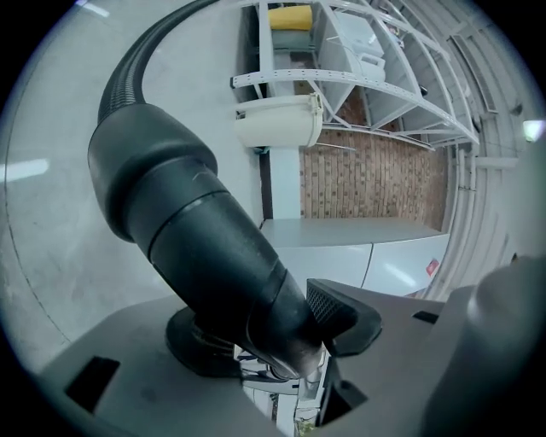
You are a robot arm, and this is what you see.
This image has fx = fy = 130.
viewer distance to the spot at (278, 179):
43.1 in
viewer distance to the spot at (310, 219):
44.6 in
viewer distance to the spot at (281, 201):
45.1 in
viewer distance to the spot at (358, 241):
24.9 in
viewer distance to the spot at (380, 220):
38.9 in
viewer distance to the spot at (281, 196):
44.6 in
